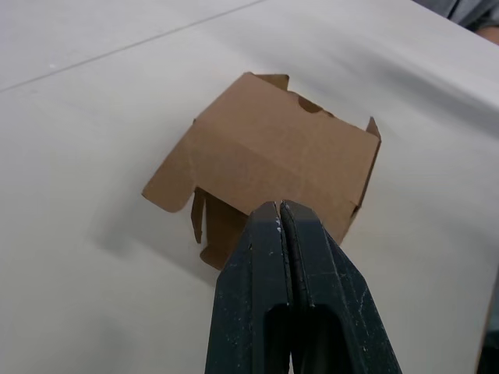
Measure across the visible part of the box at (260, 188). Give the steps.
Actual span ≈ 12.3 cm
Edges: (206, 262), (321, 108)
Span in the image = √((321 − 206)² + (262 − 108)²) = 192 px
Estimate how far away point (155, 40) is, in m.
0.35
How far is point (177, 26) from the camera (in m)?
0.38
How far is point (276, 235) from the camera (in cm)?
7.1
